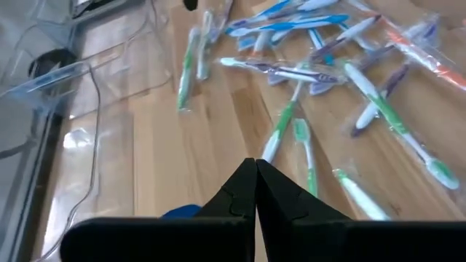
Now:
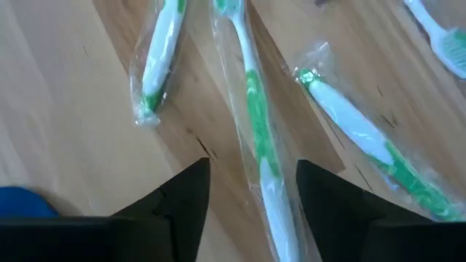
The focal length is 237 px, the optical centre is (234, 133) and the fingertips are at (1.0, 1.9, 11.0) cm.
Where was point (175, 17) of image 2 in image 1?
[276, 141]
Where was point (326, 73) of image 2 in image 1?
[353, 174]
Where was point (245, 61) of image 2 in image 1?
[308, 164]
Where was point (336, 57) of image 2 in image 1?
[360, 166]
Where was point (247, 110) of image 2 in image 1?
[306, 187]
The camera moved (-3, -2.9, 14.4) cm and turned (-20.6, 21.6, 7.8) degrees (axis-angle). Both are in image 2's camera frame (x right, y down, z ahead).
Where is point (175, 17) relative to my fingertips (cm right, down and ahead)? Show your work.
Match in image 1: (276, 141)
Lens distortion: small
Corrected for the turn = (276, 141) rotated by (20.6, -21.6, -7.8) degrees = (179, 52)
Disparity in y = 52 - 17 = 35 px
Pixels from centre = 52 - 133 = -81 px
Depth = (focal length * move down - pixels from centre * move ahead) / disparity = (237 * (-2.9) - (-81) * 14.4) / 35 = (-687.3 - (-1166.4)) / 35 = 479.1 / 35 = 13.7 cm
Right of the camera = (x - centre x) * depth / focal length = (175 - 234) * 13.7 / 237 = -3.4 cm
Down from the camera = (y - centre y) * depth / focal length = (17 - 133) * 13.7 / 237 = -6.7 cm
Offset = (right, down, depth) - fingertips = (-3.4, -6.7, 13.7) - (1.0, 1.9, 11.0) = (-4.4, -8.6, 2.7) cm
Would closing now pinch that exact spot? no
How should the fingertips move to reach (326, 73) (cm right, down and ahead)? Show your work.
Match in image 1: (353, 174)
Lens distortion: small
Corrected for the turn = (353, 174) rotated by (20.6, -21.6, -7.8) degrees = (254, 78)
Disparity in x = 254 - 326 = -72 px
Pixels from centre = 254 - 234 = 20 px
Depth = (focal length * move right - pixels from centre * move ahead) / disparity = (237 * (-3) - 20 * 14.4) / (-72) = (-711 - 288) / (-72) = -999 / (-72) = 13.9 cm
Right of the camera = (x - centre x) * depth / focal length = (326 - 234) * 13.9 / 237 = 5.4 cm
Down from the camera = (y - centre y) * depth / focal length = (73 - 133) * 13.9 / 237 = -3.5 cm
Offset = (right, down, depth) - fingertips = (5.4, -3.5, 13.9) - (1.0, 1.9, 11.0) = (4.4, -5.4, 2.9) cm
Would closing now pinch that exact spot? no
